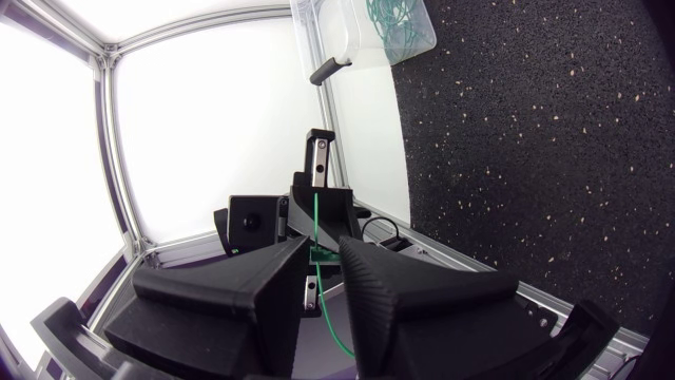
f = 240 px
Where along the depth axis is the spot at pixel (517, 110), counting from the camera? It's roughly 8.7 inches from the lens.
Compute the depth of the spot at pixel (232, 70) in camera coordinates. Around 26.9 inches.
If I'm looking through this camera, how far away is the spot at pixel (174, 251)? It's 26.2 inches away.
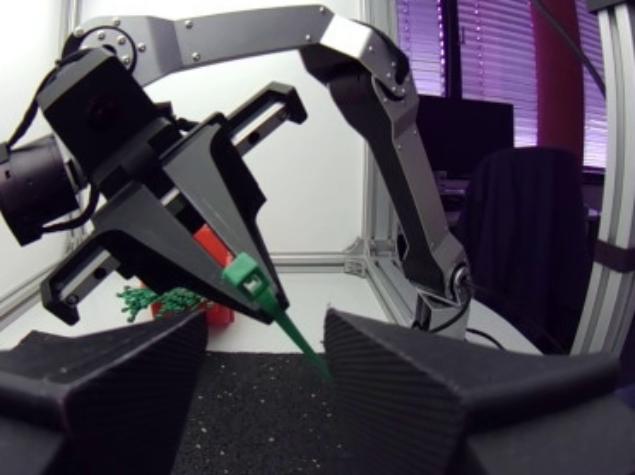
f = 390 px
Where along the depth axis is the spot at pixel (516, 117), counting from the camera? It's roughly 103.5 inches from the lens.
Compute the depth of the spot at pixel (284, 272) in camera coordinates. Around 34.4 inches.
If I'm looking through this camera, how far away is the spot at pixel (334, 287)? It's 31.4 inches away.
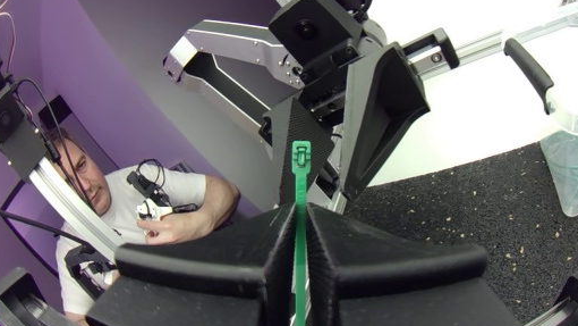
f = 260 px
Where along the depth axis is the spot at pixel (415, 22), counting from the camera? It's roughly 21.0 inches from the lens.
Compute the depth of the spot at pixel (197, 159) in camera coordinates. Around 54.3 inches.
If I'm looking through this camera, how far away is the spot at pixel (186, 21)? It's 53.9 inches away.
